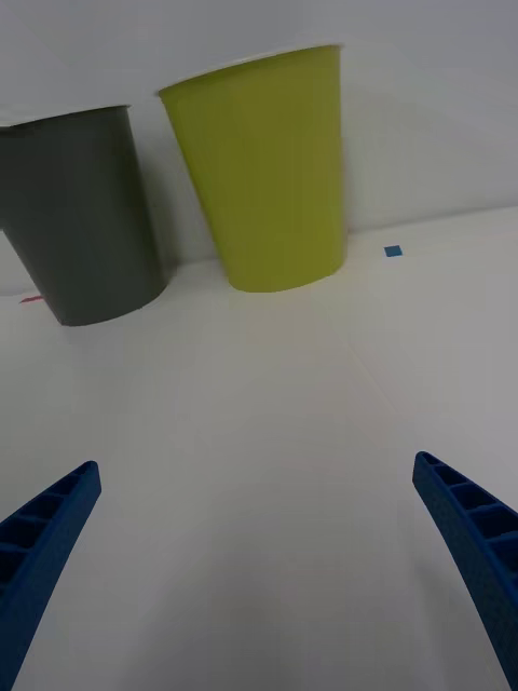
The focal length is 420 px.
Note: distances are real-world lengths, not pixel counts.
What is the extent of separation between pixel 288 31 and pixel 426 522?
0.558m

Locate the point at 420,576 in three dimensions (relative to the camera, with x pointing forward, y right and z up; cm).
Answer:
(18.5, 7.2, -10.1)

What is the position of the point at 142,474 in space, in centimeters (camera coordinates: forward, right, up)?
(27.8, -7.5, -8.4)

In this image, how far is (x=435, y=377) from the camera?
30.1 cm

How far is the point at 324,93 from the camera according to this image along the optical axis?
1.343 feet

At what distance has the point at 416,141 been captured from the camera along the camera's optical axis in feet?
1.840

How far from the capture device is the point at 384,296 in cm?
42.9

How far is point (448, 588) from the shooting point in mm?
177

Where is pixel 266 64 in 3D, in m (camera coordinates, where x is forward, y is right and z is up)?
(0.368, 0.007, 0.248)

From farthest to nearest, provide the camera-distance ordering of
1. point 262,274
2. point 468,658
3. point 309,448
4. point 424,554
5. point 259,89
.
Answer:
1. point 262,274
2. point 259,89
3. point 309,448
4. point 424,554
5. point 468,658

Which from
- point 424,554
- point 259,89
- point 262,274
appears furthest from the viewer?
point 262,274

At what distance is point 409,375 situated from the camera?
1.012 ft

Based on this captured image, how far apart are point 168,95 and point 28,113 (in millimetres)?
291

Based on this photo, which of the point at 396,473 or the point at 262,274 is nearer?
the point at 396,473

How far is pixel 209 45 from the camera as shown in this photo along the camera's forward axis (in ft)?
1.709

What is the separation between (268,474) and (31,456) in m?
0.191

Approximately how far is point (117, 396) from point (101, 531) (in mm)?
145

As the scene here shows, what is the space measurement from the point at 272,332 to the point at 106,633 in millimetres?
278

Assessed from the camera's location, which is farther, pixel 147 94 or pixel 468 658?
pixel 147 94

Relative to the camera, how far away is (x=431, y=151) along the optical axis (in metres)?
0.566

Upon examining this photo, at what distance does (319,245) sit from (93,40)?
1.278 feet

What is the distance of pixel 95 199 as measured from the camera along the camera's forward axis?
0.467 meters

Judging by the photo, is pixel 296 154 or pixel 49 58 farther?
pixel 49 58
